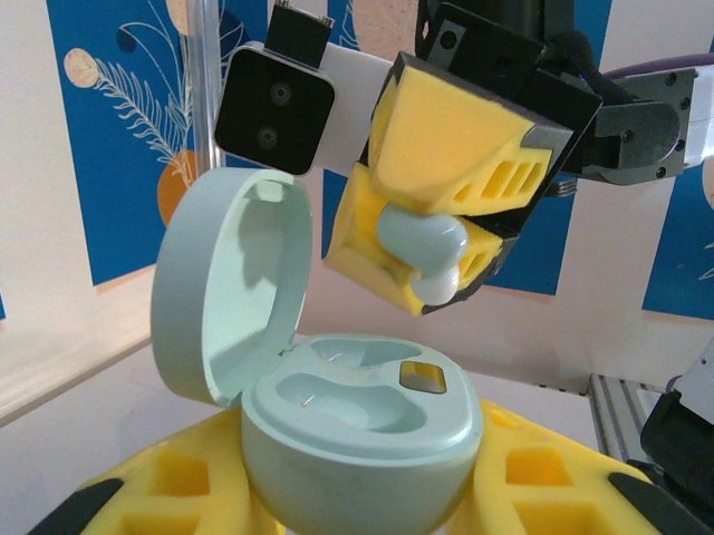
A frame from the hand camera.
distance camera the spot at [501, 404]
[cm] 63.3
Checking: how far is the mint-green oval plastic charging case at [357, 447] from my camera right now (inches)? 2.7
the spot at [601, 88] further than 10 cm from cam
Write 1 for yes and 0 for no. 1
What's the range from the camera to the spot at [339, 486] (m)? 0.068
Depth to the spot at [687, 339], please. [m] 0.659
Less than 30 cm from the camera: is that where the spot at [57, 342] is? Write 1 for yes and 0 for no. 0
